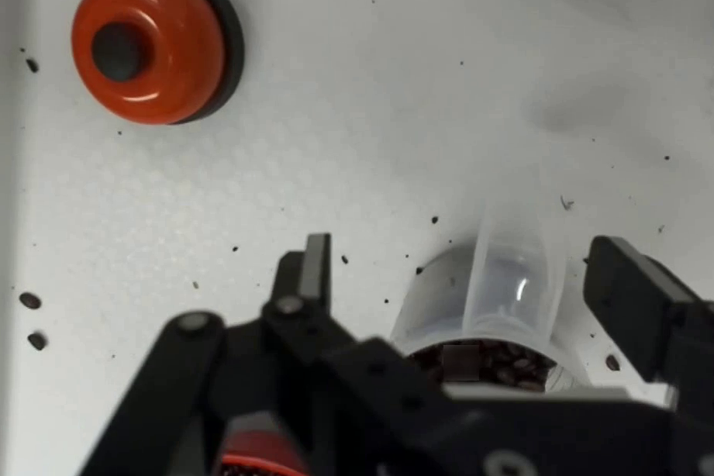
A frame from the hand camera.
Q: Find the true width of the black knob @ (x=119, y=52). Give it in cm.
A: 2.2 centimetres, roughly.
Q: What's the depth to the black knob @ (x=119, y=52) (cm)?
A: 22.3 centimetres.
